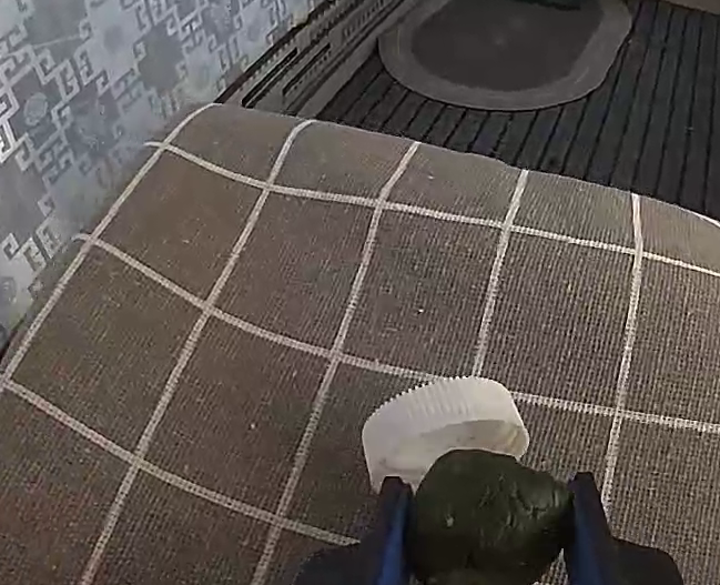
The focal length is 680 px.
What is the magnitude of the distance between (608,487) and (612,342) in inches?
1.29

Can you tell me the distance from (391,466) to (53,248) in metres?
0.580

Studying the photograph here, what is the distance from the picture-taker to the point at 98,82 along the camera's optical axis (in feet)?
1.963

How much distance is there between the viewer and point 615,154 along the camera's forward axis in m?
0.876

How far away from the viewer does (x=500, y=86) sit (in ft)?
3.280

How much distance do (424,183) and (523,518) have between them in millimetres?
97

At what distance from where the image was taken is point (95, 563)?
12.1 centimetres

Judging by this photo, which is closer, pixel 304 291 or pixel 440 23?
pixel 304 291

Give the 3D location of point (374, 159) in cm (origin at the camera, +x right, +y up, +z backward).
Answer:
(0.3, 3.6, -18.3)

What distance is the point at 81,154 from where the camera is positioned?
1.999 ft

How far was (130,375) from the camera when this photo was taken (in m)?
0.142

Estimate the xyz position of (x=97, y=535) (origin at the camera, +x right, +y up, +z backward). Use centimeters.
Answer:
(-5.4, -4.7, -12.3)

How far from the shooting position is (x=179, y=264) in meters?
0.161

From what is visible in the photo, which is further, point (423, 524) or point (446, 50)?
point (446, 50)

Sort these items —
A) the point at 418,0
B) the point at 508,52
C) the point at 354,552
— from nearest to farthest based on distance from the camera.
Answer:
the point at 354,552
the point at 508,52
the point at 418,0

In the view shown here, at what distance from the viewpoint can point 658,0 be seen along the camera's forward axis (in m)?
1.188

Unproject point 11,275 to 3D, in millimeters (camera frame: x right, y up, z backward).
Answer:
(-322, 17, -566)

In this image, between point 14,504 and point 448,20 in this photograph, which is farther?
point 448,20

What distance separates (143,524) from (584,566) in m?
0.086

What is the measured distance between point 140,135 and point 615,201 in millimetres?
608

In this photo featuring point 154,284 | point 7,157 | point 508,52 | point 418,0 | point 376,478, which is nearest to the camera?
point 376,478

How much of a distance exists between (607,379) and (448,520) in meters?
0.057

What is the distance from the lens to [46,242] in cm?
59.7
